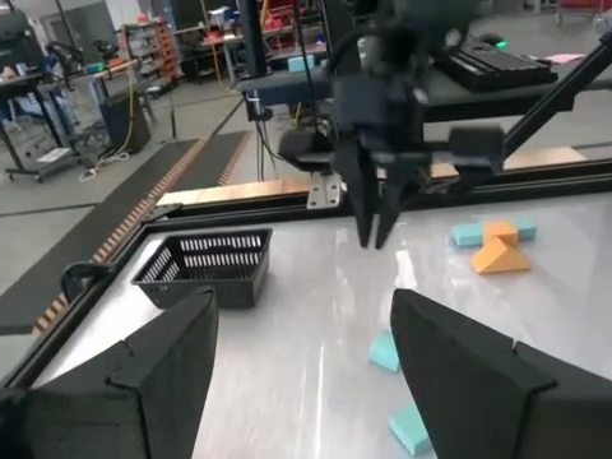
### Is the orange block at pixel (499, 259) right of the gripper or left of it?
right

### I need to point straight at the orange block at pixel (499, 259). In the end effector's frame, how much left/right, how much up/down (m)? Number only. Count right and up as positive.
0.24, -0.13

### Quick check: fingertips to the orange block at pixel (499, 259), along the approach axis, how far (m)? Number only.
0.32

